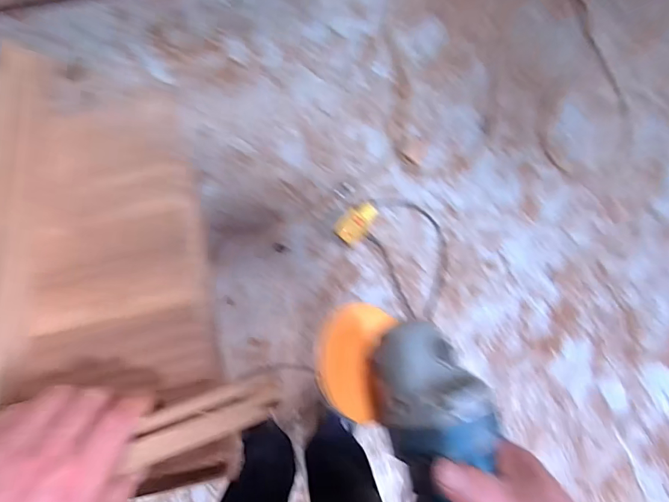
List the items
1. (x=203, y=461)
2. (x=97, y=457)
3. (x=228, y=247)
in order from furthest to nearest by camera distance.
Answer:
(x=228, y=247) > (x=203, y=461) > (x=97, y=457)

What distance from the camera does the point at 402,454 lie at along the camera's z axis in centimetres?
28.4

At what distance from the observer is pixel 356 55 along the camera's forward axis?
46.55 inches

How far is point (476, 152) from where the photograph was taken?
117.6 centimetres

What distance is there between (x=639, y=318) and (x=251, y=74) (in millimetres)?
1265

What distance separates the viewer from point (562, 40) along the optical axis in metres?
1.184

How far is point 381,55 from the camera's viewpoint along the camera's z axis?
46.54 inches

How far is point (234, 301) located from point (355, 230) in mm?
377

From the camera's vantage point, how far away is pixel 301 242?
3.796 ft

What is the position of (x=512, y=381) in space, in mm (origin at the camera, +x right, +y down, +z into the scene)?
(481, 353, 1134)

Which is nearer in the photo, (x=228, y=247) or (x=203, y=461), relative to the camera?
(x=203, y=461)

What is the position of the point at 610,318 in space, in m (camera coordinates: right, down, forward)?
(0.755, 0.183, 1.149)

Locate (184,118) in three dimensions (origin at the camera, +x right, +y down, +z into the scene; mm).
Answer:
(-403, -358, 1134)

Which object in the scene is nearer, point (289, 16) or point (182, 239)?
point (182, 239)

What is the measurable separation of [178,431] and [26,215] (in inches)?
7.63

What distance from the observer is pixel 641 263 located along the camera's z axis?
1157 millimetres

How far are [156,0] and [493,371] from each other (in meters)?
1.355

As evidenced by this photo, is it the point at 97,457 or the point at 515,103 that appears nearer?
the point at 97,457

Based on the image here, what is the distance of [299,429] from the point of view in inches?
43.14

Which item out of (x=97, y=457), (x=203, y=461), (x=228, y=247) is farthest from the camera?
(x=228, y=247)

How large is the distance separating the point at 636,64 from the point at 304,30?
3.146 ft

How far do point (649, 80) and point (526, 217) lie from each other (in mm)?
510

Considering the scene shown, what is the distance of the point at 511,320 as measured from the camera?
1155 millimetres
